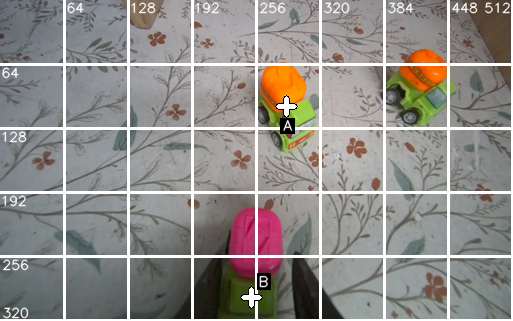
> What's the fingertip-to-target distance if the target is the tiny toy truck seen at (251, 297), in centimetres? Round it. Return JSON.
{"answer_cm": 2}
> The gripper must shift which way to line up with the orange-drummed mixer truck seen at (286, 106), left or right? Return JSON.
{"answer": "right"}
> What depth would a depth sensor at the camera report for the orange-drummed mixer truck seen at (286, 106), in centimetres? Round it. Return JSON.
{"answer_cm": 12}
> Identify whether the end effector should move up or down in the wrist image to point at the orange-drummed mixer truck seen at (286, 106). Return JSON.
{"answer": "up"}
